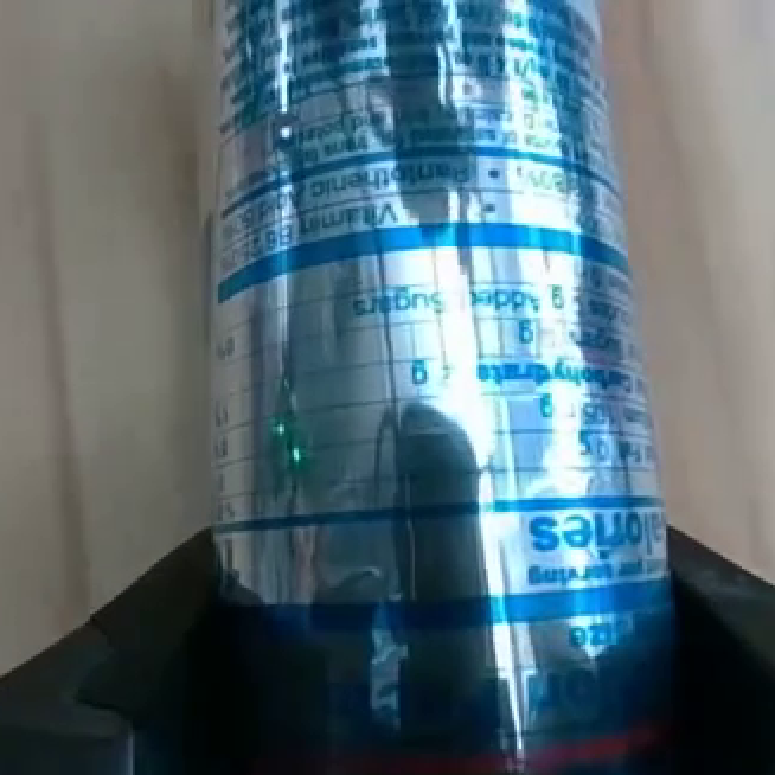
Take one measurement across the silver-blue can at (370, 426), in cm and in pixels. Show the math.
Actual size: about 4.5 cm
Edge pixels: (215, 432), (648, 418)
Size in the image = sqrt((648 - 215)^2 + (432 - 418)^2) = 433 px
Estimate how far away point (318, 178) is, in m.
0.08
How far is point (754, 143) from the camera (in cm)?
15.1
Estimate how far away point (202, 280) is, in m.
0.14
